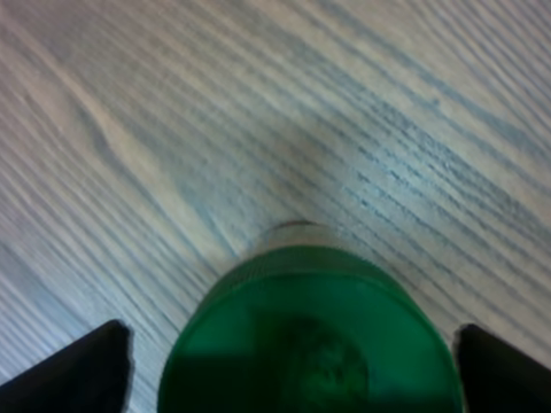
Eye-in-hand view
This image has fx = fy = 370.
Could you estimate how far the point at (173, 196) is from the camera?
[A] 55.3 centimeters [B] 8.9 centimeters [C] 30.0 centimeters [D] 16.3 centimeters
D
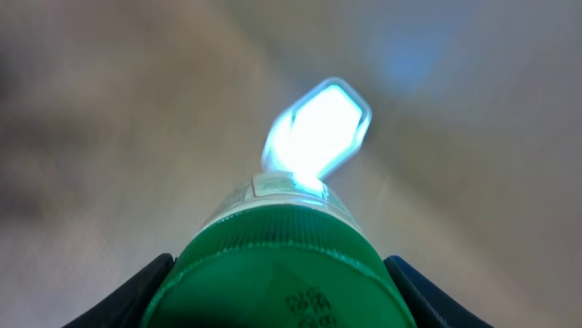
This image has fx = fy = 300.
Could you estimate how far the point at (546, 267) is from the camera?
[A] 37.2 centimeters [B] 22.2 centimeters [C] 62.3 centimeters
A
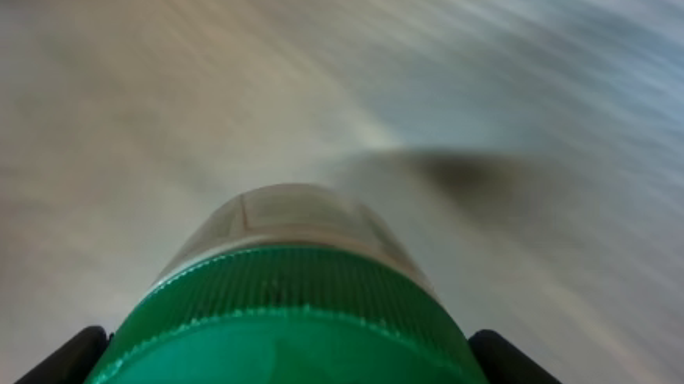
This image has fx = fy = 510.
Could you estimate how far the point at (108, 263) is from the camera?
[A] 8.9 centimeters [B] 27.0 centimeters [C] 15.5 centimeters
B
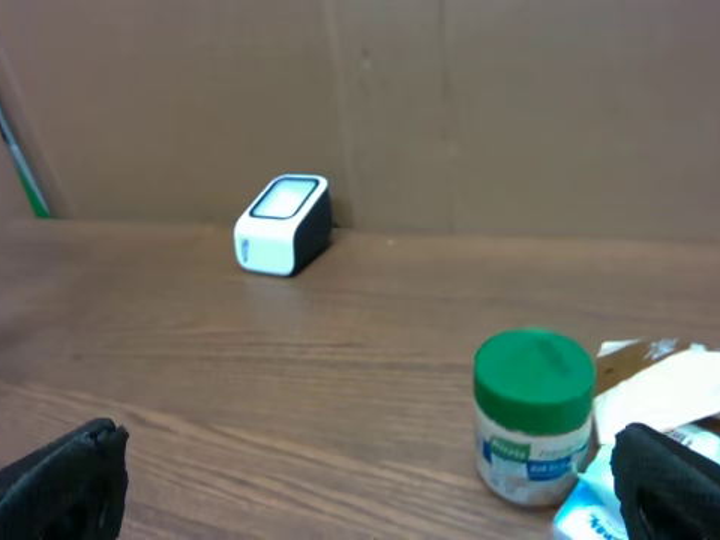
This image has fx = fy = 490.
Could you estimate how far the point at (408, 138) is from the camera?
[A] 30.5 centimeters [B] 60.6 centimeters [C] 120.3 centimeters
B
